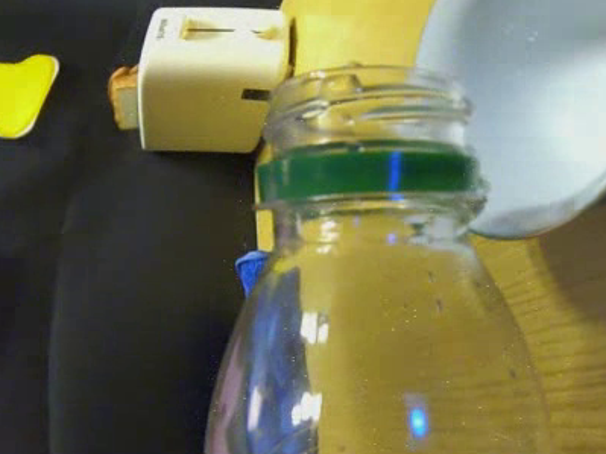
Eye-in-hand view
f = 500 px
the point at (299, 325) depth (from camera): 7.3cm
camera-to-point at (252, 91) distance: 51.4cm
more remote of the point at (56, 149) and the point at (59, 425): the point at (56, 149)
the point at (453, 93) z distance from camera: 8.2cm
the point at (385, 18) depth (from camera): 27.8cm
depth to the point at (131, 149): 57.4cm
